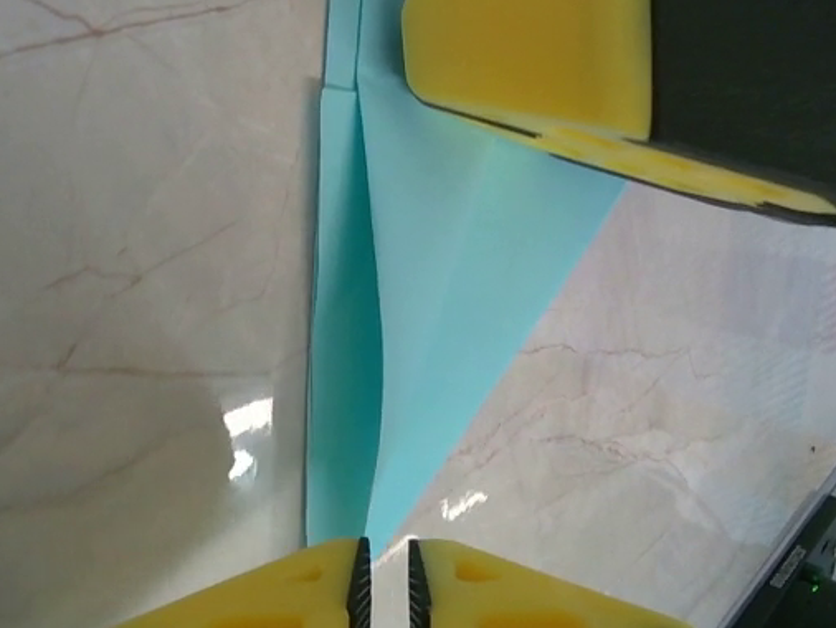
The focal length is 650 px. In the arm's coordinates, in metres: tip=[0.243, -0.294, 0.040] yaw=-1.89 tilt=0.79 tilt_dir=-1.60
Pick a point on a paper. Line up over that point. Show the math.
Paper: pixel (427, 308)
Where the gripper would land: (291, 511)
Offset right in the image: about 0.032 m
Offset up in the image: about 0.031 m
Image right, in the arm's axes = (cos(yaw), sin(yaw)) = (cos(-1.89), sin(-1.89)) = (-0.314, -0.949)
Image up, in the arm's axes = (-sin(yaw), cos(yaw)) = (0.949, -0.314)
Move = offset right * image right + offset up * image up = 0.032 * (-0.314, -0.949) + 0.031 * (0.949, -0.314) = (0.019, -0.040) m
Goal = tip + move = (0.243, -0.294) + (0.019, -0.040) = (0.262, -0.334) m
Length of the move = sqrt(0.019^2 + (-0.040)^2) = 0.044 m
Lined up before the move (within 0.02 m)? 0.044 >= 0.02, so no
